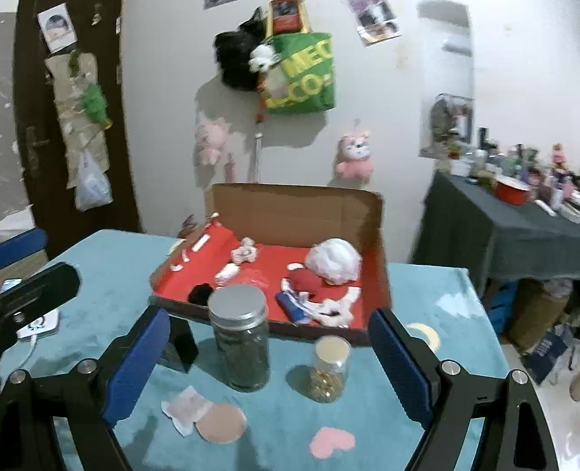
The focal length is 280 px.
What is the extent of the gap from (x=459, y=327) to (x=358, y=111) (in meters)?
1.116

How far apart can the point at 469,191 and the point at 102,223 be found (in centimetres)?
188.7

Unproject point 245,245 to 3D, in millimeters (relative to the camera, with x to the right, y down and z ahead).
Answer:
(-87, 20, 531)

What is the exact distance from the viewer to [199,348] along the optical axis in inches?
13.41

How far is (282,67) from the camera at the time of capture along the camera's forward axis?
100.3 cm

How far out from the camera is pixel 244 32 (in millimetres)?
952

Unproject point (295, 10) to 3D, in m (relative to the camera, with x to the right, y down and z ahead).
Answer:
(0.050, -1.018, 0.939)

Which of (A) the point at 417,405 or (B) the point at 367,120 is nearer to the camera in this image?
(A) the point at 417,405

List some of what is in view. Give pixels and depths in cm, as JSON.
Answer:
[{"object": "cardboard box", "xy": [296, 208], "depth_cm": 55.5}]

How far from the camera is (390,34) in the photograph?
0.987 m

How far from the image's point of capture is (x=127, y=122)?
57.09 inches

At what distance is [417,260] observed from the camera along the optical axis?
141.5 cm

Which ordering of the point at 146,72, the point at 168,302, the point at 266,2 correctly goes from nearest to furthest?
the point at 168,302, the point at 266,2, the point at 146,72

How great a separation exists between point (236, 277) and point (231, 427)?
0.949ft

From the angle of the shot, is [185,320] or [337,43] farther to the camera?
[337,43]

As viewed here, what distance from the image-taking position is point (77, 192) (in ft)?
3.666

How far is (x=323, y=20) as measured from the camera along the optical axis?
102.1cm

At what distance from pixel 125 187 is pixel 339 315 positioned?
5.528 ft
